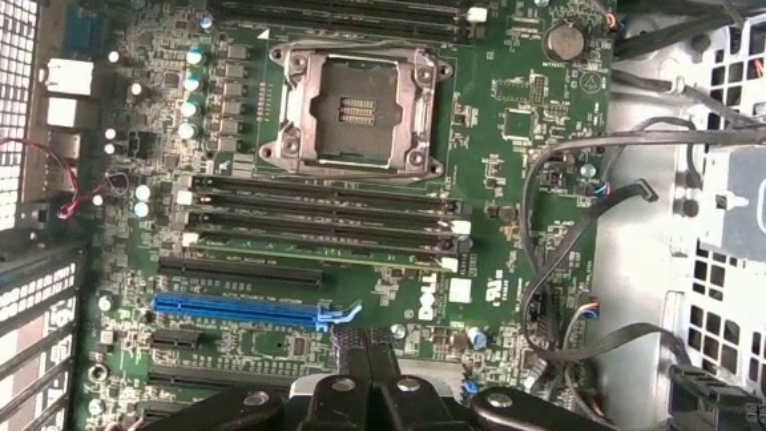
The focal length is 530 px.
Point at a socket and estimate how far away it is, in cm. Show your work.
Position in the image: (353, 104)
Edges: (352, 173), (360, 44)
Size in the image = sqrt((360 - 352)^2 + (173 - 44)^2) = 129 px
True size ≈ 7.2 cm
Depth = focal length * true size / size in the image = 530 * 7.2 / 129 = 29.6 cm
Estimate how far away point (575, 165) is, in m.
0.295
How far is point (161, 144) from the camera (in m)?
0.296
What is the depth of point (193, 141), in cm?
29.6
